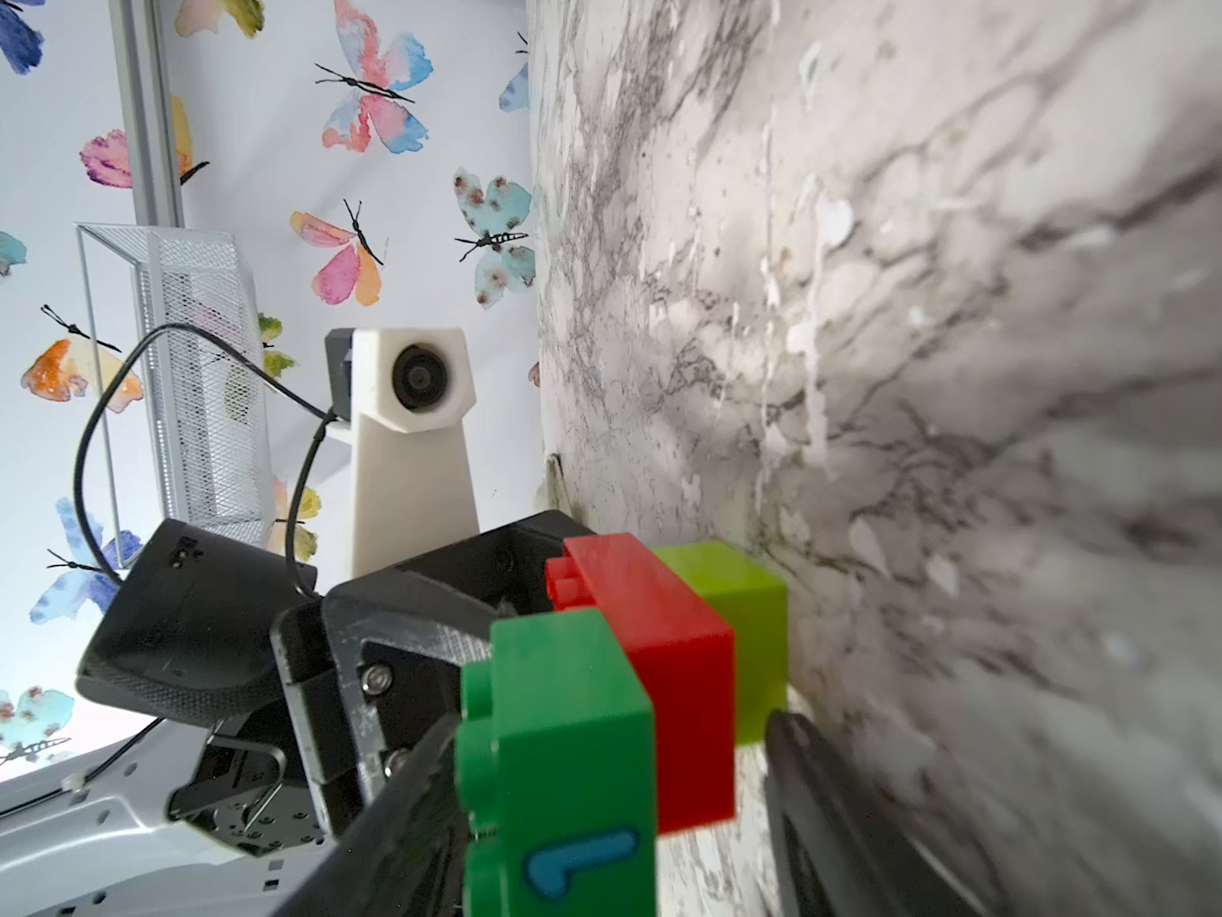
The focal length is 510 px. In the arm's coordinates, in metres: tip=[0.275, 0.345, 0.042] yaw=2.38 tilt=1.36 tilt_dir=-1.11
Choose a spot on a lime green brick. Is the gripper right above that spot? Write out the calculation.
Lime green brick: at (722, 587)
Spot straight below the gripper: (750, 728)
Error right in the picture: about -0.006 m
Error up in the picture: about 0.025 m
Picture right, in the arm's axes = (cos(yaw), sin(yaw)) = (cos(2.38), sin(2.38)) = (-0.724, 0.690)
Picture up, in the arm's axes = (-sin(yaw), cos(yaw)) = (-0.690, -0.724)
Move = error right * picture right + error up * picture up = -0.006 * (-0.724, 0.690) + 0.025 * (-0.690, -0.724) = (-0.013, -0.022) m
Goal = tip + move = (0.275, 0.345) + (-0.013, -0.022) = (0.262, 0.323) m
Length of the move = sqrt((-0.013)^2 + (-0.022)^2) = 0.026 m
Lined up (within 0.02 m)? 0.026 >= 0.02, so no
